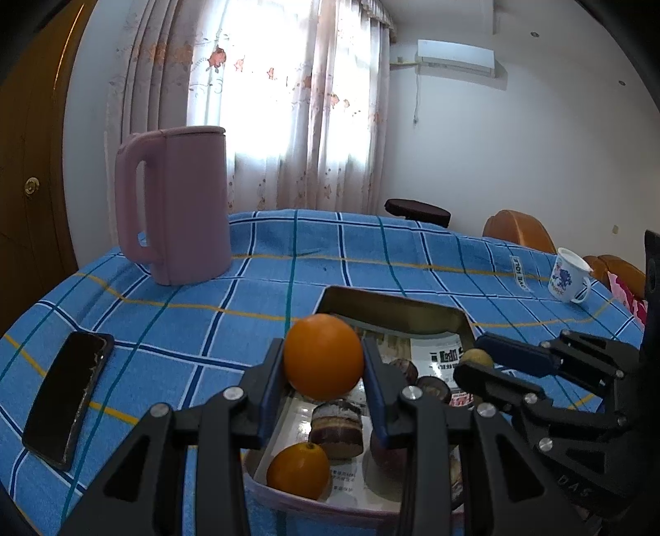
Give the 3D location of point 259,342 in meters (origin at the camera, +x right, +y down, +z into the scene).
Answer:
(-0.061, 0.058, 0.234)

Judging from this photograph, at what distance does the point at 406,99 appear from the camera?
6.506ft

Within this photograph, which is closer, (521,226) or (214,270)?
(214,270)

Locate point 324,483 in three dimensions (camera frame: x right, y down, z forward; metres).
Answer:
(0.001, 0.104, 0.100)

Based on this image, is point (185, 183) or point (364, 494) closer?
point (364, 494)

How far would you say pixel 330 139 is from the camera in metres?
1.527

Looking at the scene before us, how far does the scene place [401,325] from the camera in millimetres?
259

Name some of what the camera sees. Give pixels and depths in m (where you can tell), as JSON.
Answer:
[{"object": "tin", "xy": [392, 307], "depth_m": 0.251}, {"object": "blue checked cloth", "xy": [371, 264], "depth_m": 0.405}, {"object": "pale wall", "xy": [516, 165], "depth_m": 1.716}, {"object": "pink kettle", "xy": [182, 206], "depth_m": 0.276}, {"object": "white air conditioner", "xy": [456, 58]}]

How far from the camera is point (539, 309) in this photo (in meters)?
0.324

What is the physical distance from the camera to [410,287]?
0.360 m

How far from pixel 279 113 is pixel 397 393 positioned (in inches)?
54.91

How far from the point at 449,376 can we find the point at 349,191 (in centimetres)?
206.9

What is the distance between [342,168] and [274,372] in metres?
1.939

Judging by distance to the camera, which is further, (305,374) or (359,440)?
(359,440)

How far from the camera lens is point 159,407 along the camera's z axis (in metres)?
0.064

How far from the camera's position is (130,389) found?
0.154 metres

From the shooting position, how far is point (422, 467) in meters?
0.047

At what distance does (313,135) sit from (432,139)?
147.9 cm
